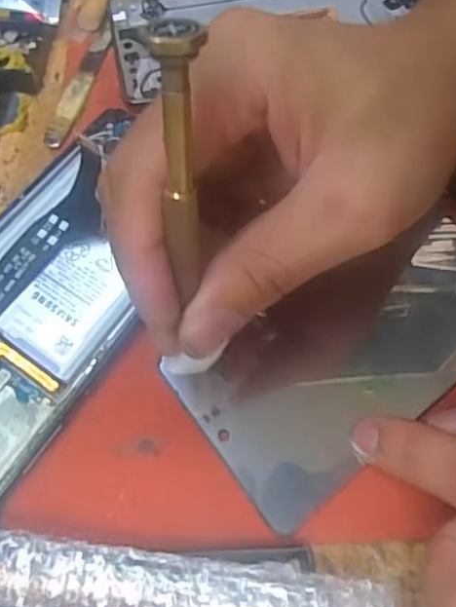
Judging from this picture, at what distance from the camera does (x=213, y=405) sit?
0.728ft

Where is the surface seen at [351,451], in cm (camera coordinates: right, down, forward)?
(4.1, 4.8, 21.7)

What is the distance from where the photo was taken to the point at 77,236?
23.5 centimetres

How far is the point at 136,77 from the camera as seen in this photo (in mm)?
271

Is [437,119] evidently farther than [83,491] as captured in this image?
No

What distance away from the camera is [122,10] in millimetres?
286

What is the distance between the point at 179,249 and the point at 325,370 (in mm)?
90

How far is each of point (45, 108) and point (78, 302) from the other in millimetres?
111

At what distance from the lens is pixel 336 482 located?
21.3 cm

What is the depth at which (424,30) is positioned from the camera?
17.6 centimetres

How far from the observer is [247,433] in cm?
21.9

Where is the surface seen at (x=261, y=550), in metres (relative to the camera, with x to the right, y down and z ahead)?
(0.011, 0.077, 0.210)

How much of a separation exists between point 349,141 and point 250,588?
12.7cm

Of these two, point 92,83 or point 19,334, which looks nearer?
point 19,334

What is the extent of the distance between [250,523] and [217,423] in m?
0.033

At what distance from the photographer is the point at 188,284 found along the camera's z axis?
0.568ft

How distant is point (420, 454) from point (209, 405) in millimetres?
71

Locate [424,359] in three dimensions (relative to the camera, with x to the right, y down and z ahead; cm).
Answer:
(7.3, 1.9, 23.3)

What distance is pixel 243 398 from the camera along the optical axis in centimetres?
22.4

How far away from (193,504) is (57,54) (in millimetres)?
220

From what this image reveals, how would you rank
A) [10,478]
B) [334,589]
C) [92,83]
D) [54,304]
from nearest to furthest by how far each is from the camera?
[334,589] → [10,478] → [54,304] → [92,83]

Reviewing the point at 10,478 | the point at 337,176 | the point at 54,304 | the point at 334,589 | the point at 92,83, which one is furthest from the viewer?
the point at 92,83
